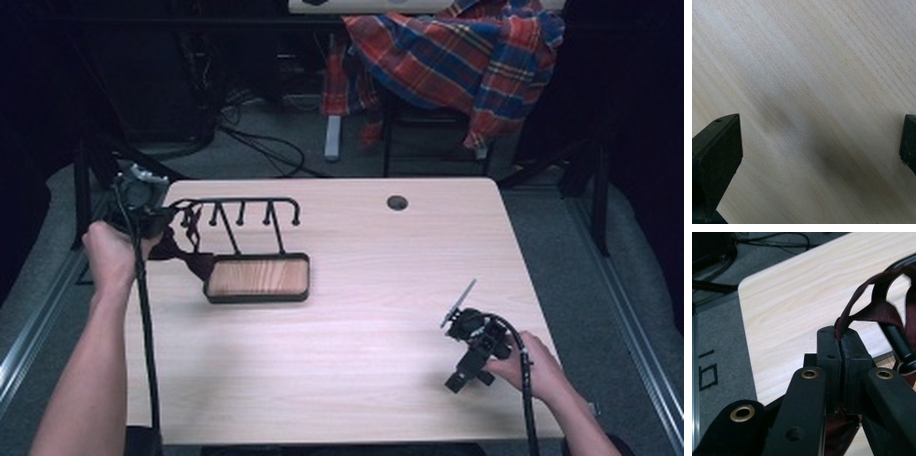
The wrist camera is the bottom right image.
- Tell me the distance from the camera to the black peg near column 900, row 344. Report lengths in millimeters. Use a full sentence.
- Looking through the camera, the black peg near column 900, row 344 is about 79 millimetres away.
- Work out how far the point at column 860, row 279 is from the camera's viewpoint. Report lengths in millimeters. Use a full sentence.
- In this image, the depth of the point at column 860, row 279 is roughly 332 millimetres.
- Which is farther away in this picture, the point at column 758, row 318 or the point at column 738, row 263? Use a full sentence.
- Between the point at column 758, row 318 and the point at column 738, row 263, the more distant from the lens is the point at column 738, row 263.
- How far is the point at column 823, row 347 from me, looking through this camera? Report lengths in millimeters. Use a full sentence.
- The distance from the camera to the point at column 823, row 347 comes out to 95 millimetres.
- Which is the far one, the point at column 705, row 347 or the point at column 789, row 393? Use a full sentence.
- From the camera's viewpoint, the farther of the point at column 705, row 347 and the point at column 789, row 393 is the point at column 705, row 347.
- Depth reading at the point at column 847, row 294? Report lengths in millimeters. Use a full sentence.
- Seen from the camera, the point at column 847, row 294 lies at a depth of 329 millimetres.
